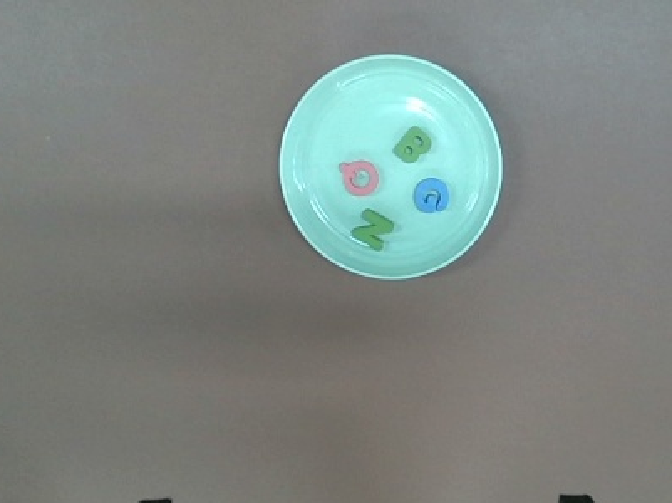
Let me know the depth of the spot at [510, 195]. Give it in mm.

It's about 585 millimeters away.

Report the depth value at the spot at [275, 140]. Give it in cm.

Looks like 61.5 centimeters.

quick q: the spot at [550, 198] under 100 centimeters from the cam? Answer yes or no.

yes

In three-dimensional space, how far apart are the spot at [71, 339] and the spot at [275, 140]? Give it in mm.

Straight line: 303 millimeters.

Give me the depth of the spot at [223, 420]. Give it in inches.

Approximately 27.1 inches.

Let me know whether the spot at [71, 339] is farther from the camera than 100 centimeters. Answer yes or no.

no

